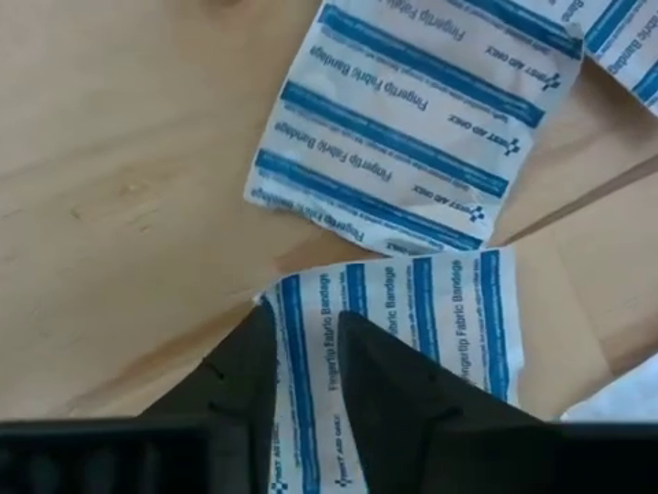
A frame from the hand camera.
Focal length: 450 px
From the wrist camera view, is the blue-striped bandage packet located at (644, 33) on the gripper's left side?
no
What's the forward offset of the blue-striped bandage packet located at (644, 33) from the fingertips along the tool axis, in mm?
6 millimetres
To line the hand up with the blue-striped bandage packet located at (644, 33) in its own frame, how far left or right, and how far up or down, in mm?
right 68 millimetres and up 67 millimetres
